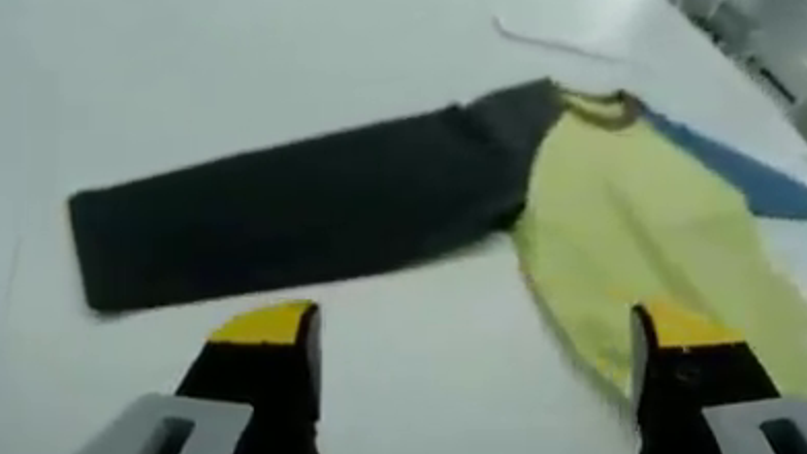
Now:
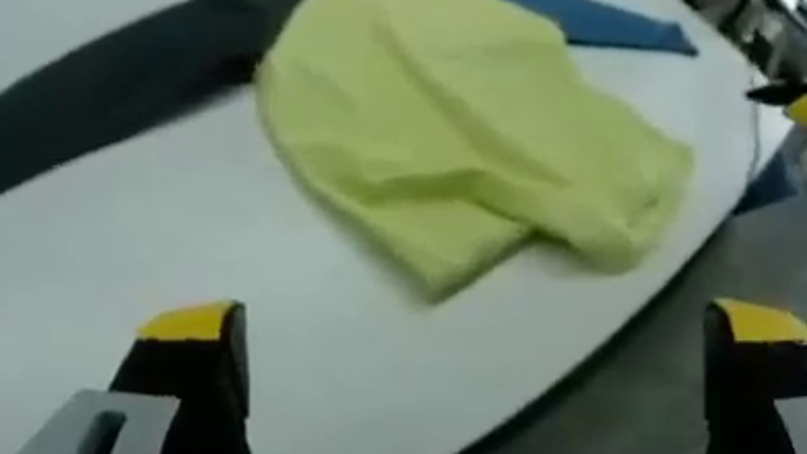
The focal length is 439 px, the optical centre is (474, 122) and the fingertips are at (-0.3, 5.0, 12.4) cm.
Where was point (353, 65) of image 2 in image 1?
[593, 223]
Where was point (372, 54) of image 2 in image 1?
[606, 212]
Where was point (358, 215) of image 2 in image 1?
[616, 386]
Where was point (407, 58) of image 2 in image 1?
[634, 220]
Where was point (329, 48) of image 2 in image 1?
[573, 202]
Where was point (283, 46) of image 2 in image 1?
[535, 195]
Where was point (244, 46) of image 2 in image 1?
[500, 190]
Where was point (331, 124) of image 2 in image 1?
[589, 292]
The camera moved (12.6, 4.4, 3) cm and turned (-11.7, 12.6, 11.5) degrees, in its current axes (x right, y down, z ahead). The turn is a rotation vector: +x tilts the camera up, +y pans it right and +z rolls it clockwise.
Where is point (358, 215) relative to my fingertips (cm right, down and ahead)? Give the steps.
In image 1: (616, 386)
Lens distortion: too large to triangulate
Depth by eye ≈ 23.9 cm
Right of the camera ≈ -6.6 cm
Down from the camera ≈ 5.3 cm
Offset = (right, down, depth) - fingertips = (-6.6, 5.3, 23.9) - (-0.3, 5.0, 12.4) = (-6.3, 0.3, 11.5) cm
Is that point where the fingertips would close? no
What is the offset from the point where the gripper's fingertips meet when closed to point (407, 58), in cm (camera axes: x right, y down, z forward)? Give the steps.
In image 1: (634, 220)
Lens distortion: too large to triangulate
Depth by eye ≈ 35.5 cm
Right of the camera = (x - centre x) * depth / focal length = (407 - 474) * 35.5 / 439 = -5.4 cm
Down from the camera = (y - centre y) * depth / focal length = (58 - 122) * 35.5 / 439 = -5.2 cm
Offset = (right, down, depth) - fingertips = (-5.4, -5.2, 35.5) - (-0.3, 5.0, 12.4) = (-5.1, -10.2, 23.1) cm
Is that point where the fingertips would close? no
